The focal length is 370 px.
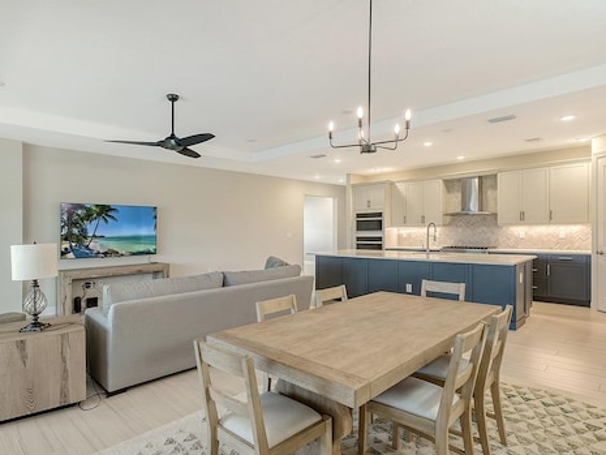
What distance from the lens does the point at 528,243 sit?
709cm

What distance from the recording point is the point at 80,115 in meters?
4.43

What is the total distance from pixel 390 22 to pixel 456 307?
80.5 inches

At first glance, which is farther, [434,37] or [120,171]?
[120,171]

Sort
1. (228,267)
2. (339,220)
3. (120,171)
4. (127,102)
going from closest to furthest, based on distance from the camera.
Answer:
(127,102)
(120,171)
(228,267)
(339,220)

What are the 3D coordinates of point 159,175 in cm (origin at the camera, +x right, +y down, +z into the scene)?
(-262, -95, 650)

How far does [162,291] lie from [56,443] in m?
1.24

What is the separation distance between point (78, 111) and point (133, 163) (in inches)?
76.3

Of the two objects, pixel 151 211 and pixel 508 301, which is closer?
pixel 508 301

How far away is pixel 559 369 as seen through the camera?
346 cm

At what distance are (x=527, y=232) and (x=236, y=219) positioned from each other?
5601mm

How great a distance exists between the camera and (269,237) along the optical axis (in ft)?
27.7

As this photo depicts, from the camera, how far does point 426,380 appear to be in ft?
7.70

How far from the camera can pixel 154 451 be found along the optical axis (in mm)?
2097

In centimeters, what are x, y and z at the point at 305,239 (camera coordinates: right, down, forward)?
(4, 33, 1043)

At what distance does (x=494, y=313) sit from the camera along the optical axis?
8.38 ft

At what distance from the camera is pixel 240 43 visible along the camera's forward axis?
2.81 m

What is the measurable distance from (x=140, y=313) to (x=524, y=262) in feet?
15.5

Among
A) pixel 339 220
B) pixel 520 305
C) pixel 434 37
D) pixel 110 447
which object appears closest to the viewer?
pixel 110 447

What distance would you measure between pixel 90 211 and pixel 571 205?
778 cm

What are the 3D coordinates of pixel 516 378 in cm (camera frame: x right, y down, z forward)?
(179, 128, 325)

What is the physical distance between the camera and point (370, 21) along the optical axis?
2.57 meters
